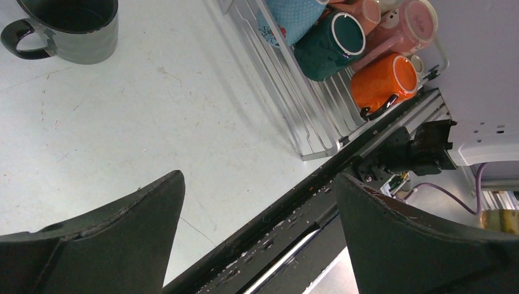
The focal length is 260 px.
Operator: Is the gripper currently to the right of the dark teal cup at (328, 48), so that it must move left? (yes/no)
Robot: no
Operator: Is the gripper currently to the right of the orange cup at (384, 82), so that it must move left? (yes/no)
Robot: no
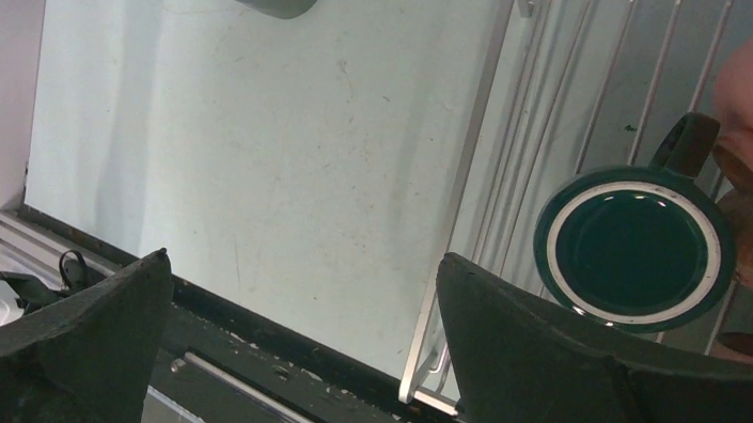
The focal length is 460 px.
Operator: Is the gripper currently to the right of the teal mug, so that it must move left? (yes/no)
Robot: no
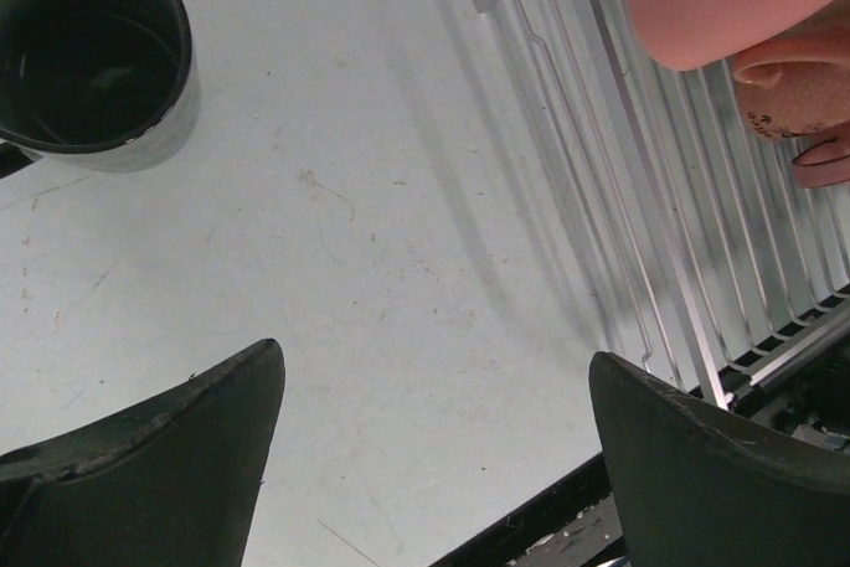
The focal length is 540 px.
Operator: Is the gripper currently to the right of the mug at (62, 75), so that it must move left? (yes/no)
Robot: yes
